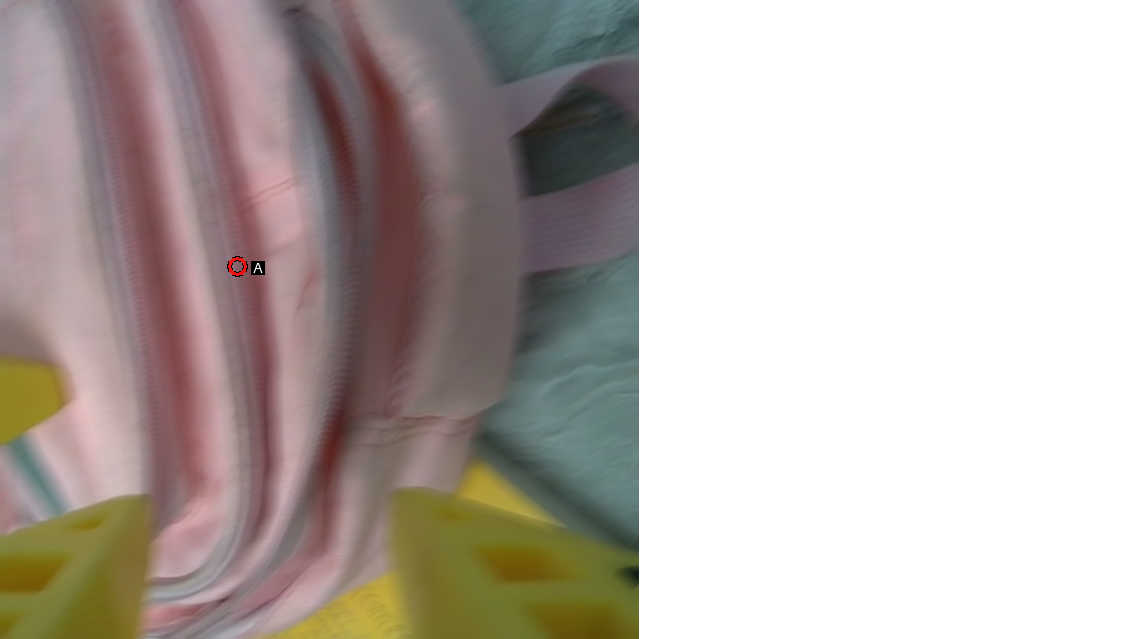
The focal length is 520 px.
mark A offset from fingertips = left 1 centimetre, then up 2 centimetres, then forward 7 centimetres
